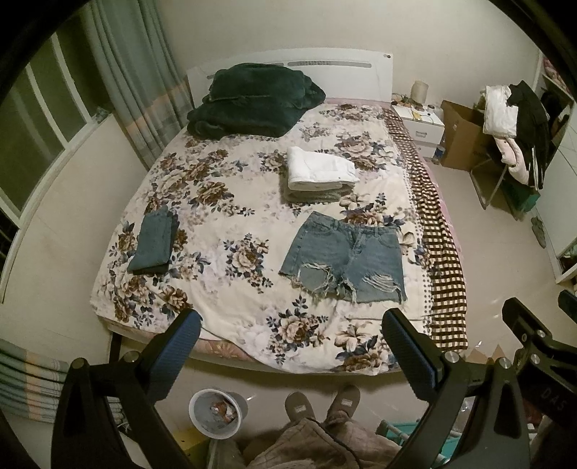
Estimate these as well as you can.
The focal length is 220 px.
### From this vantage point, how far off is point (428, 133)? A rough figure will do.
56 in

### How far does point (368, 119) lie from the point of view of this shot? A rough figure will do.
51 in

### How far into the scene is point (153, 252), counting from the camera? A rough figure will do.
32 in

